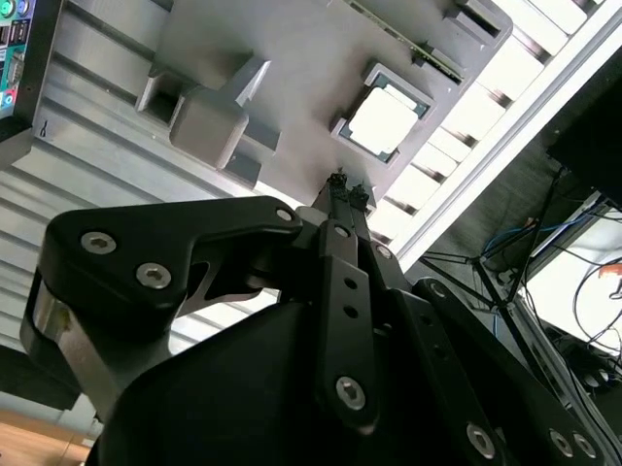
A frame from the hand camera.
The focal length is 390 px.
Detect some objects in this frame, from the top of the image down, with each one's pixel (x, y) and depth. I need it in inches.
1. gray fixture plate: [320, 52], 11.3 in
2. black monitor: [591, 147], 42.2 in
3. black tripod stand: [501, 306], 43.1 in

